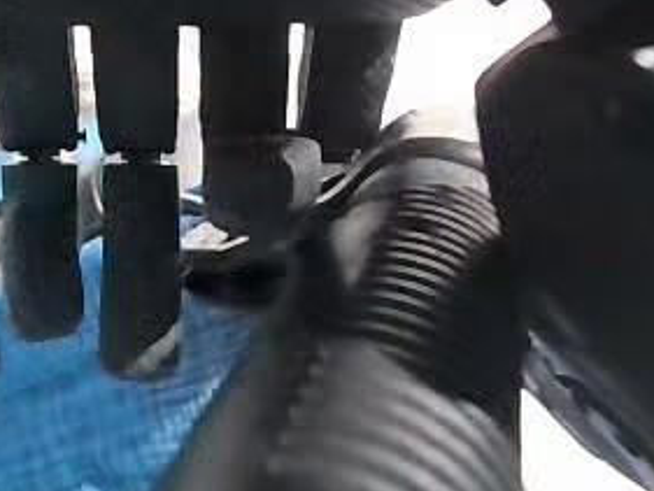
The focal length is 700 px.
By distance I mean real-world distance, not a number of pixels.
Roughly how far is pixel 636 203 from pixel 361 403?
0.105 ft

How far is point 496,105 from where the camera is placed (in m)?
0.08

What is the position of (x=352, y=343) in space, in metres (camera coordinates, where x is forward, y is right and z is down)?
(0.066, 0.002, 0.009)

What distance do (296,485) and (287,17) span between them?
6.1cm

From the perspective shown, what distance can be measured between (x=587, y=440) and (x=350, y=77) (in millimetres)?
64

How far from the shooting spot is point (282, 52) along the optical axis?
0.11 m

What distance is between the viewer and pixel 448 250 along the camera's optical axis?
0.280 ft

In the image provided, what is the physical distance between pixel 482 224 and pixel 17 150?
0.08 meters

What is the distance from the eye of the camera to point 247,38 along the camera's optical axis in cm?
10.8

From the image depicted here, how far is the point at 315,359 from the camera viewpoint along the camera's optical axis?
6.3cm

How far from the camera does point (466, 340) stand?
0.236 ft

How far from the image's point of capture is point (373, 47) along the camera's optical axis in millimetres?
112

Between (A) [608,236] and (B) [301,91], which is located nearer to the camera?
(A) [608,236]

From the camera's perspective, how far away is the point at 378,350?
0.07 meters

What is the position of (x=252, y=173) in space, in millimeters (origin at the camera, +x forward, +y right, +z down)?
(115, -12, -12)

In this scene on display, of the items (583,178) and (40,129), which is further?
(40,129)

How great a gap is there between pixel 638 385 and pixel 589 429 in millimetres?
18

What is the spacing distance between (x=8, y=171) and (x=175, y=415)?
0.07m

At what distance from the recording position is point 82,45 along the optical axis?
0.15 meters

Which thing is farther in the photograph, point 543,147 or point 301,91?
point 301,91

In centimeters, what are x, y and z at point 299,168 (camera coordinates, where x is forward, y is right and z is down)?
(11.6, -0.5, -1.3)
